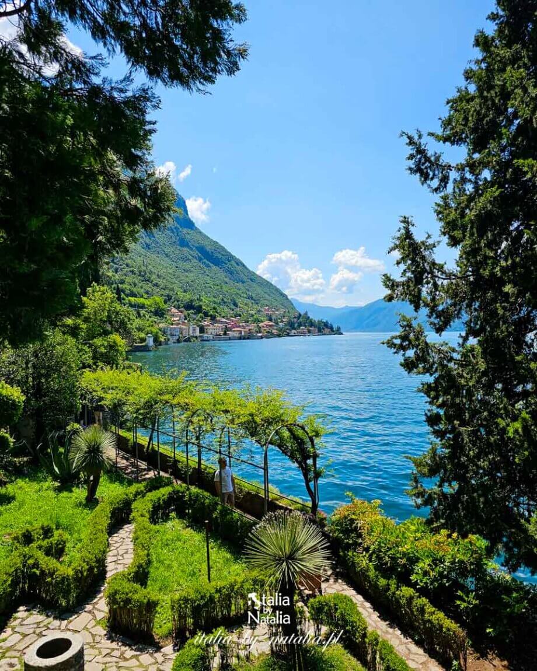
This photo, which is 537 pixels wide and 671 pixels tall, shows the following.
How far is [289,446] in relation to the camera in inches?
417

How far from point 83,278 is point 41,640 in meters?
4.18

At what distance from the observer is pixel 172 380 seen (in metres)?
14.5

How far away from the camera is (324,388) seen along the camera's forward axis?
1805 inches

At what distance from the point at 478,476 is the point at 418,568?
204 centimetres

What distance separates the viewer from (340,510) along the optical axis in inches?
341

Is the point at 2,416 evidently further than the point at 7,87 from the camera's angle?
Yes

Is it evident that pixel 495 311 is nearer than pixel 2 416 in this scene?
Yes

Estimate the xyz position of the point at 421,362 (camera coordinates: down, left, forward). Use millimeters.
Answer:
(579, -3254, 8312)

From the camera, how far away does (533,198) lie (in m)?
6.79

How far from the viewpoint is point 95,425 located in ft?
37.8

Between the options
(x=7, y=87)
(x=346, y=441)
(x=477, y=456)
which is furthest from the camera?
(x=346, y=441)

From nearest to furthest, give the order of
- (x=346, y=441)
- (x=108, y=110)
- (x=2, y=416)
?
(x=108, y=110) → (x=2, y=416) → (x=346, y=441)

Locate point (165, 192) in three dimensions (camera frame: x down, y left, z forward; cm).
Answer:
(-195, 141, 532)

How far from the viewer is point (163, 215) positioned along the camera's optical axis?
540 cm

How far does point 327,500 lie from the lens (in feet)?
56.3

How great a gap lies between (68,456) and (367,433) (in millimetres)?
19885

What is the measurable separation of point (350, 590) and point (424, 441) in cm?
1955

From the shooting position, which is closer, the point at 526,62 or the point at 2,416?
the point at 526,62

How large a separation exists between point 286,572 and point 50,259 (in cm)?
461

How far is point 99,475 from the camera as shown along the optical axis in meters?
11.1

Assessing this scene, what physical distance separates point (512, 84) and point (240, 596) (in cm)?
1024

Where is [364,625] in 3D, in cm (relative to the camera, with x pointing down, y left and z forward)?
(424, -140, 570)
